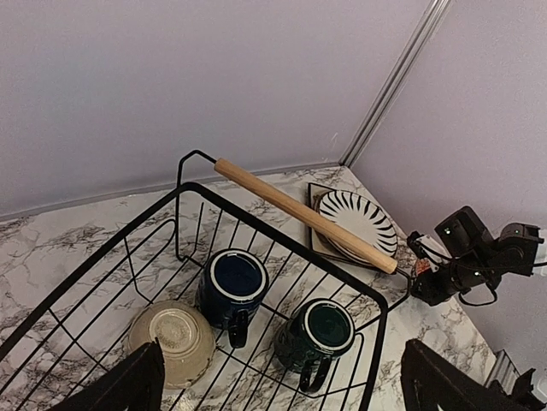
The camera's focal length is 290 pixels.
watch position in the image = Not in the image
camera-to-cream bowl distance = 29 centimetres
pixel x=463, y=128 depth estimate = 57 centimetres
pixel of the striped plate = x=357, y=223
